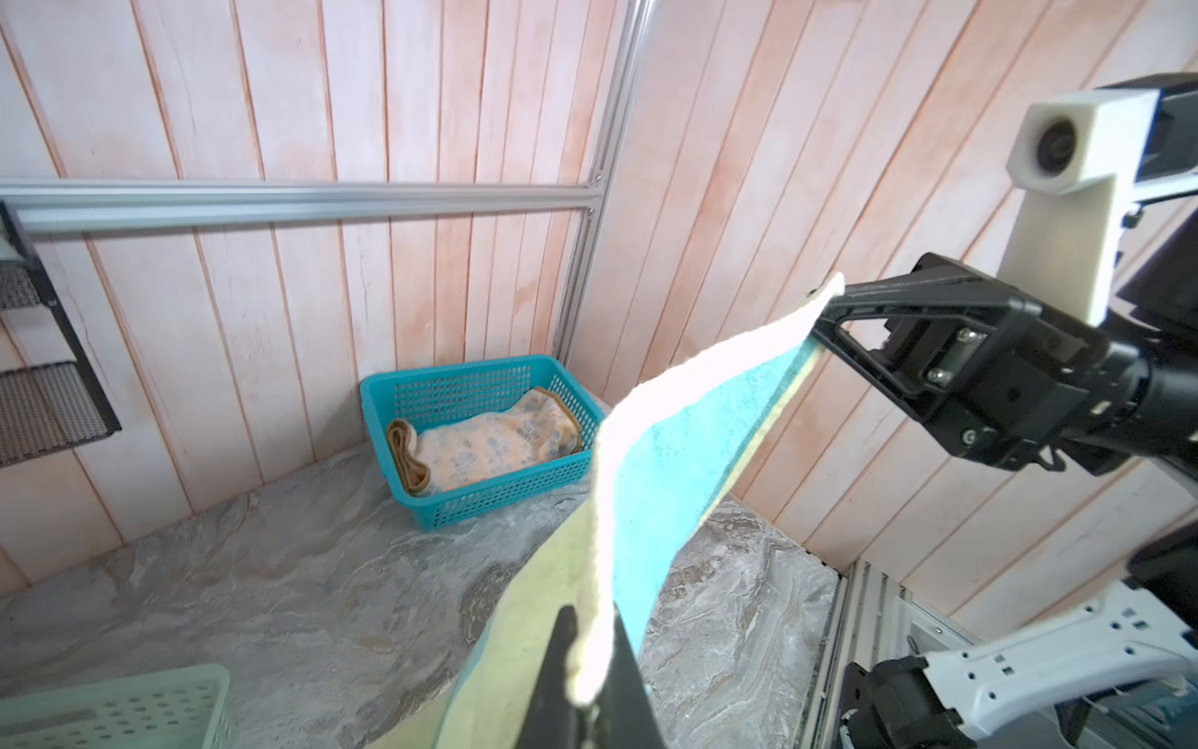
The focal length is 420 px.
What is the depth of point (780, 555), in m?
0.724
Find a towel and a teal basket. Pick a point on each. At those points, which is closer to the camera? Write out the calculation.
Towel: at (680, 435), depth ~ 16.2 cm
Teal basket: at (434, 396), depth ~ 72.7 cm
Depths: 16.2 < 72.7
Closer to the camera: towel
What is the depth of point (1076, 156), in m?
0.165
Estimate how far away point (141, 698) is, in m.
0.347
